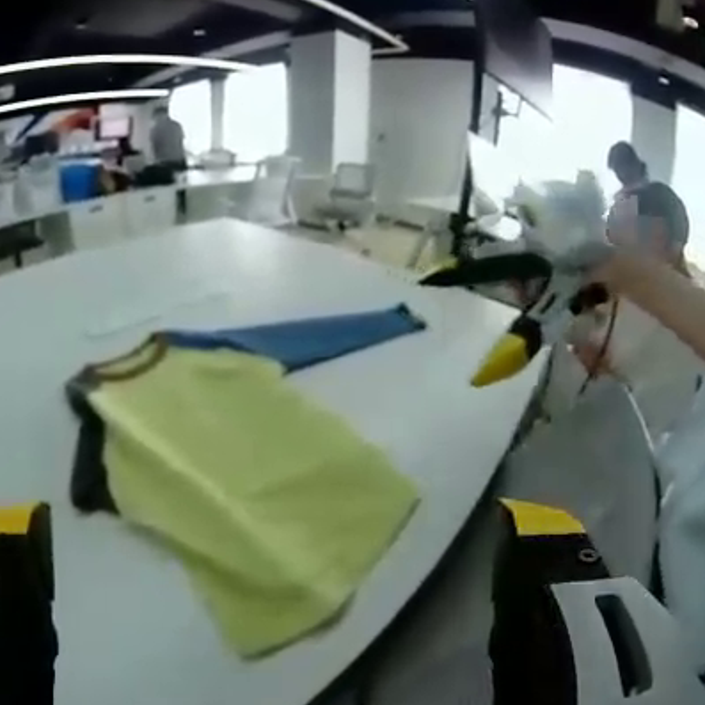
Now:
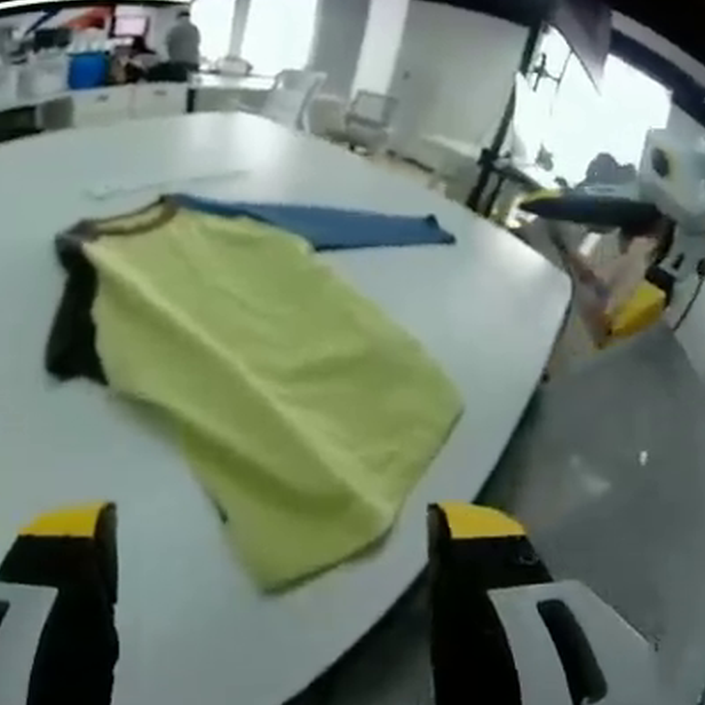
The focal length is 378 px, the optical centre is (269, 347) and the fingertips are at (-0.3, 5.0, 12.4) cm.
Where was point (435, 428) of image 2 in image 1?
[391, 521]
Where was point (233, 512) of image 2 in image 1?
[217, 605]
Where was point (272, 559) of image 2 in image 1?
[247, 637]
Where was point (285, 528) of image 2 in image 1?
[256, 614]
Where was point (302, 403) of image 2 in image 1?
[270, 518]
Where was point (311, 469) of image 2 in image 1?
[274, 572]
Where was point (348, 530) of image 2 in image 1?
[306, 613]
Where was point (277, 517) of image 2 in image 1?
[251, 607]
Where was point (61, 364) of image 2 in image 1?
[84, 500]
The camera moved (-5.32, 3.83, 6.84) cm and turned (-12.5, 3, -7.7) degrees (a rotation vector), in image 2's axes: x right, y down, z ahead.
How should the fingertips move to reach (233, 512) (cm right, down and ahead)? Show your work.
Same point in image 1: (217, 605)
Lens distortion: too large to triangulate
Depth ≈ 19.8 cm
Right of the camera ≈ -2.0 cm
Down from the camera ≈ 9.3 cm
Offset = (right, down, depth) - fingertips = (-2.0, 9.3, 19.8) - (-0.3, 5.0, 12.4) = (-1.7, 4.3, 7.4) cm
Is that point where the fingertips would close? no
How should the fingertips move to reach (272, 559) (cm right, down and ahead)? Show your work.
Same point in image 1: (247, 637)
Lens distortion: too large to triangulate
Depth ≈ 17.9 cm
Right of the camera ≈ 0.1 cm
Down from the camera ≈ 11.3 cm
Offset = (right, down, depth) - fingertips = (0.1, 11.3, 17.9) - (-0.3, 5.0, 12.4) = (0.4, 6.3, 5.5) cm
Is that point where the fingertips would close? no
